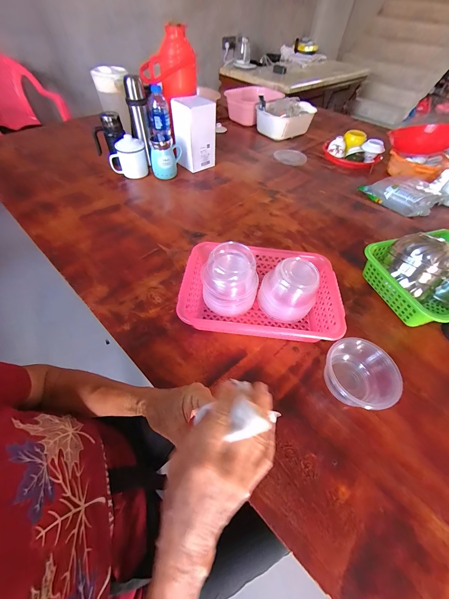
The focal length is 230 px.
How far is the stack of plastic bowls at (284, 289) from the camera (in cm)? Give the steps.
Edge pixels: (288, 257), (288, 323)
Physical size ≈ 13.6 cm
Size in pixels = 323 - 257 = 66 px
Distance = focal length × physical size / size in pixels = 230 × 13.6 / 66 = 47.4 cm
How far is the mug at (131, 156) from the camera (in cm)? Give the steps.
Edge pixels: (129, 134), (129, 178)
Physical size ≈ 15.9 cm
Size in pixels = 178 - 134 = 44 px
Distance = focal length × physical size / size in pixels = 230 × 15.9 / 44 = 83.1 cm
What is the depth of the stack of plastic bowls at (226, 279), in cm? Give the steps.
Edge pixels: (230, 241), (230, 316)
Physical size ≈ 15.5 cm
Size in pixels = 316 - 241 = 75 px
Distance = focal length × physical size / size in pixels = 230 × 15.5 / 75 = 47.5 cm
